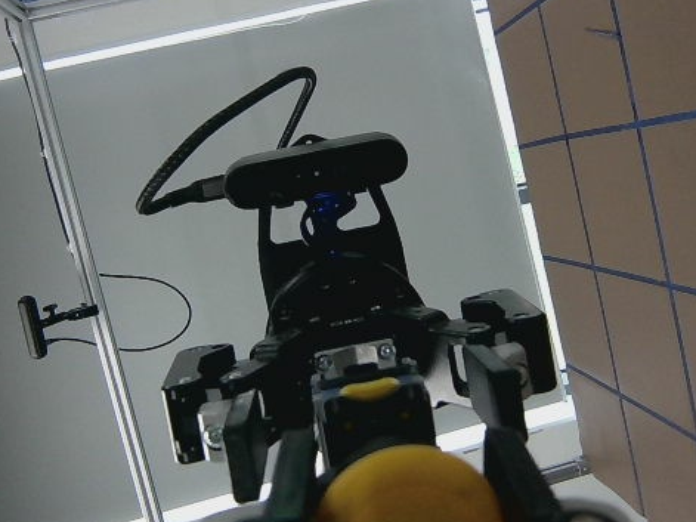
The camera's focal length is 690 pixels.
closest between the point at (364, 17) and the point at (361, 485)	the point at (361, 485)
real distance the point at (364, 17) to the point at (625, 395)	172.3 centimeters
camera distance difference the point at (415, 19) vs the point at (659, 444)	132.7 centimeters
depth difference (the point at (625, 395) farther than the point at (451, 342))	98.1 centimeters
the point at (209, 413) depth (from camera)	24.6 centimeters
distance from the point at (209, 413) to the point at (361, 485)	12.0 centimeters
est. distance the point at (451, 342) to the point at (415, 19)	241.6 centimeters
